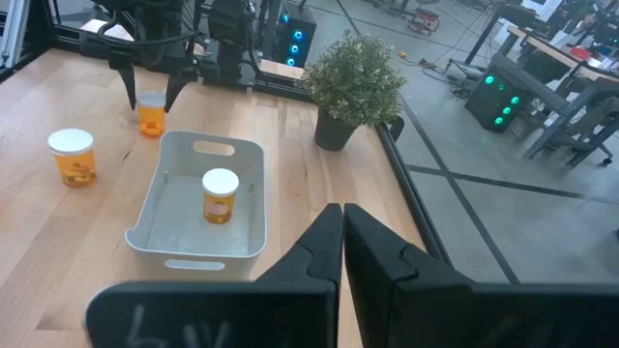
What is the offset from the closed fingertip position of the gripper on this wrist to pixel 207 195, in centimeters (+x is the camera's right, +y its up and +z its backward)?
(-13.8, -1.1, -28.3)

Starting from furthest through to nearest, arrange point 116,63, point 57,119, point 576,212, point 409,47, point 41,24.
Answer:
point 409,47
point 576,212
point 41,24
point 57,119
point 116,63

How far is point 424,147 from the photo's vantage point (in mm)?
2616

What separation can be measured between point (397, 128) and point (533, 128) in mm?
3367

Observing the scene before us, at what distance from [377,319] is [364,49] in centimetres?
50.8

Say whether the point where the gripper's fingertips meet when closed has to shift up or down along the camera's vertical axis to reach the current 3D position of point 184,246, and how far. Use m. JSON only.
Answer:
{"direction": "down", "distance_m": 0.073}

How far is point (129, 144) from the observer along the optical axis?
490mm

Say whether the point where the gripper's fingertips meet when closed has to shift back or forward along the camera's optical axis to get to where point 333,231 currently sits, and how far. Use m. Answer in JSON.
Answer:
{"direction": "back", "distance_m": 0.024}

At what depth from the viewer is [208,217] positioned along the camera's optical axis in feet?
1.373

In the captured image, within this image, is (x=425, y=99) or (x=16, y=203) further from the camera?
(x=425, y=99)

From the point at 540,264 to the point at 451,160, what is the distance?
0.962 metres

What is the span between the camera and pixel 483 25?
4.215 meters

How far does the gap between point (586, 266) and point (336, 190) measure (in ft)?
8.032

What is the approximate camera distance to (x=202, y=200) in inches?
17.62

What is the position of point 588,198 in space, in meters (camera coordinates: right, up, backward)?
(2.533, -0.239, -2.808)

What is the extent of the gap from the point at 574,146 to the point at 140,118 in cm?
393.5

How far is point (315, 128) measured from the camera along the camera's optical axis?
0.639m

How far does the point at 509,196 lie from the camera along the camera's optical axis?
7.980 feet

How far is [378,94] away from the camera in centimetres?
51.6

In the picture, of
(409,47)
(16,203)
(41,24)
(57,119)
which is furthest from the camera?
(409,47)

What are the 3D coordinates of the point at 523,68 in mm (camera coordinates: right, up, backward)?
(2272, 1102, -3281)

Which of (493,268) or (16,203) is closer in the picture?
(16,203)

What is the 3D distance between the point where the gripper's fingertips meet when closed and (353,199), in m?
0.441

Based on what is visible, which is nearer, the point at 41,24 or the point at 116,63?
the point at 116,63

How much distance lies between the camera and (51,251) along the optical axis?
1.105 ft

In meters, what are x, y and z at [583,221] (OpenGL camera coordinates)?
(2.200, -0.397, -2.482)

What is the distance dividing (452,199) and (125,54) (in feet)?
7.166
